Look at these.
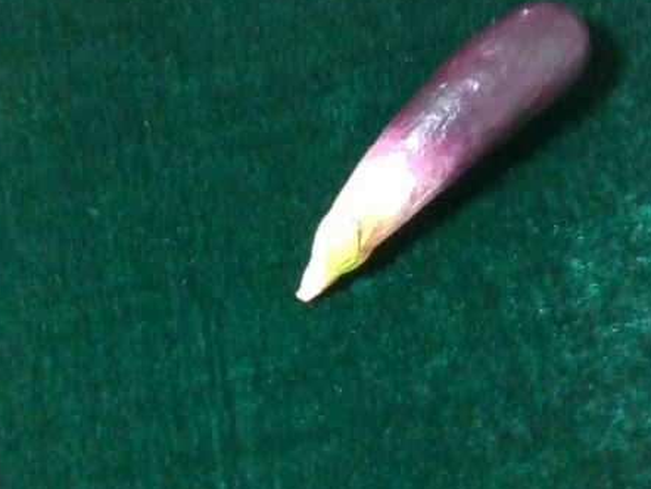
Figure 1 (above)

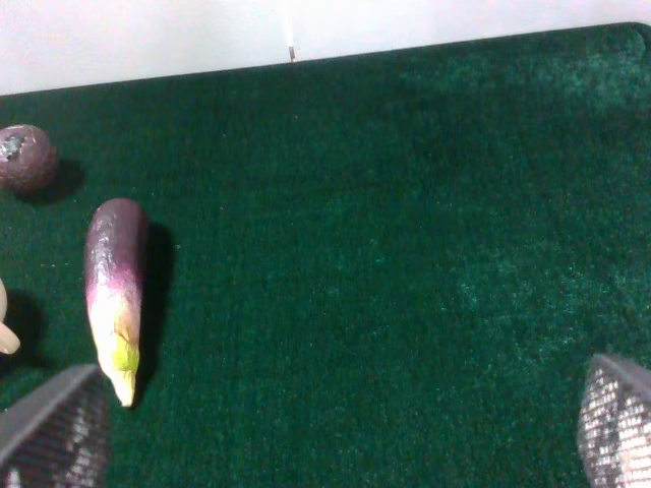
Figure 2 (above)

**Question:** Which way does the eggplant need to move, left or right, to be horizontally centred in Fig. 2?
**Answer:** Right

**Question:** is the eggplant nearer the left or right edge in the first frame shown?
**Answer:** Right

